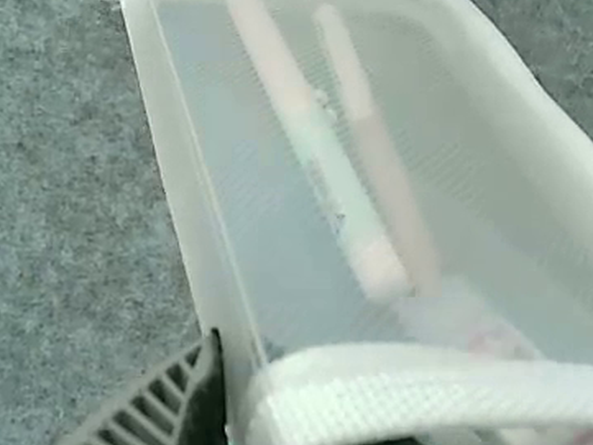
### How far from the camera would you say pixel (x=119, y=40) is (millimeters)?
roughly 258 mm

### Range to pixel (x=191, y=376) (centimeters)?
roughly 12 cm

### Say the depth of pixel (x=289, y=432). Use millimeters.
roughly 98 mm

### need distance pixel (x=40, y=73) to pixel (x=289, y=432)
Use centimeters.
roughly 19 cm

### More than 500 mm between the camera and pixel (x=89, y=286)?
no

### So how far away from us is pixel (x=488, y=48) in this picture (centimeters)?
roughly 27 cm

